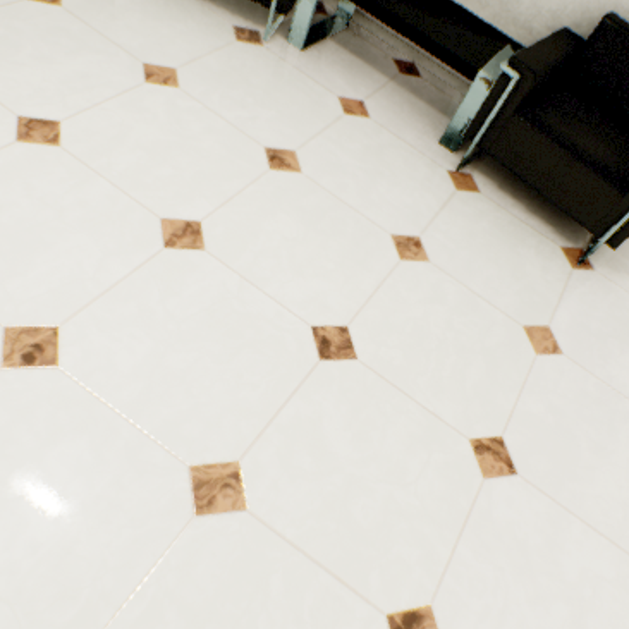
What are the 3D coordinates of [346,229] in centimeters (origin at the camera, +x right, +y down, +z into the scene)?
(15, -38, 258)

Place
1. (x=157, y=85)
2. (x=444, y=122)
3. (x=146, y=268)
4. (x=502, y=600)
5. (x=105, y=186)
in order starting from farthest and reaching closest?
1. (x=444, y=122)
2. (x=157, y=85)
3. (x=105, y=186)
4. (x=146, y=268)
5. (x=502, y=600)

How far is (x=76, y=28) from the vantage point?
2850 millimetres

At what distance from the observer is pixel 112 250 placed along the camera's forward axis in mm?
2093

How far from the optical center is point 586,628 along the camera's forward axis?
1757mm

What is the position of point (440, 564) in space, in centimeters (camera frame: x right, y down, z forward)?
(41, 82, 174)

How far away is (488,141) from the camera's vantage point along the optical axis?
301 centimetres

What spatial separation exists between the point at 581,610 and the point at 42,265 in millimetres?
2214

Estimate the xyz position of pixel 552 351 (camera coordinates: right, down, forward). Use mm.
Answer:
(1097, 182, 2529)

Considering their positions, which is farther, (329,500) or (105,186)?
(105,186)

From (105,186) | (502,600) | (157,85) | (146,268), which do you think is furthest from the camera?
(157,85)

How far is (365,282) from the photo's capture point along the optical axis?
7.92 ft

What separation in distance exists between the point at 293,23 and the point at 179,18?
2.10 feet

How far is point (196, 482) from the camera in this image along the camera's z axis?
166cm

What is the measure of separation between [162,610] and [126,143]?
74.9 inches

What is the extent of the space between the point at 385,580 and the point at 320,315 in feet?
3.34

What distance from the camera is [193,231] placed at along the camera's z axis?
2280mm

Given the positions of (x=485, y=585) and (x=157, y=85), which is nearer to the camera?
(x=485, y=585)

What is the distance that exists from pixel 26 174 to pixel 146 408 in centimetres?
110

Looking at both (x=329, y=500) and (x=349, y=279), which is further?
(x=349, y=279)

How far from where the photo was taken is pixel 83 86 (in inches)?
102

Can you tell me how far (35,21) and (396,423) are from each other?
2.56 m

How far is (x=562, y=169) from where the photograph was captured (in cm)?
284
